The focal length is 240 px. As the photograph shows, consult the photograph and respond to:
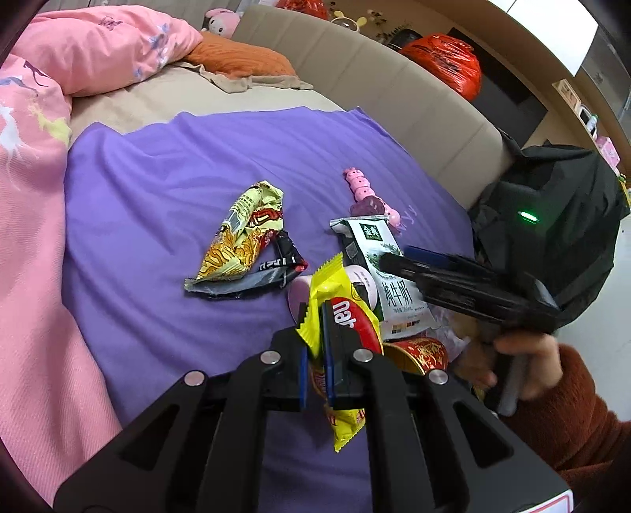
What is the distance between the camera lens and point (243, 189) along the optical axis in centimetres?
27.6

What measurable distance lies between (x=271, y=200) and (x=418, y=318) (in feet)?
0.663

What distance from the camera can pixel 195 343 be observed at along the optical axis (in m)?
0.152

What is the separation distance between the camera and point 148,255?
0.171m

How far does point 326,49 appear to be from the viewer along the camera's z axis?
2.447 ft

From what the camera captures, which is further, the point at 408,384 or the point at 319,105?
the point at 319,105

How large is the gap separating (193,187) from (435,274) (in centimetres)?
25.3

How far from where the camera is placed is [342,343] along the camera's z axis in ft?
0.283

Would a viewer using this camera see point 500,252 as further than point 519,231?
Yes

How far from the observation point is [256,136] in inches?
14.73

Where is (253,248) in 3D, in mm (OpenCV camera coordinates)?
(-51, -3, 207)

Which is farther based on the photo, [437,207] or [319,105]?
[319,105]

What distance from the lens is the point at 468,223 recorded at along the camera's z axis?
0.657m

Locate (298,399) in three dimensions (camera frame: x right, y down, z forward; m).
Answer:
(-0.004, 0.046, 0.065)

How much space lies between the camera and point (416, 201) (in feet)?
1.691

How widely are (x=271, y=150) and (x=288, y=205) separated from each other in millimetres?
131

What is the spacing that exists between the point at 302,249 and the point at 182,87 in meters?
0.494
